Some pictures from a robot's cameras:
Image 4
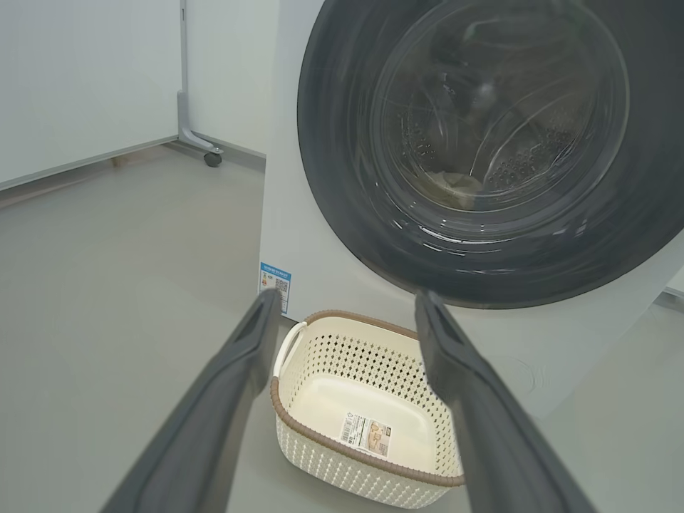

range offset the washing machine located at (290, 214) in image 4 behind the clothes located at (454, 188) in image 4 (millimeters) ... 80
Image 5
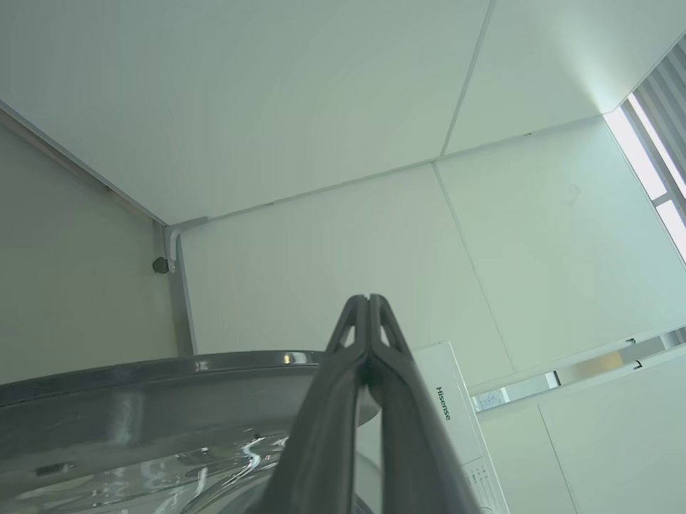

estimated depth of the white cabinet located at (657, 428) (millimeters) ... 1030
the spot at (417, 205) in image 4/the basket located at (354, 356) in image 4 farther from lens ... basket located at (354, 356) in image 4
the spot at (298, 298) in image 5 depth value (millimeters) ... 1220
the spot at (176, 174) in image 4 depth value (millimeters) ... 1187
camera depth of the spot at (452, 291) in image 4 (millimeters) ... 491
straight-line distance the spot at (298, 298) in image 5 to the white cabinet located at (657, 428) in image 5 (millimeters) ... 1243
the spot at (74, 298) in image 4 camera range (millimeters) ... 673
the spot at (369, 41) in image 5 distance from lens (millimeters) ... 790
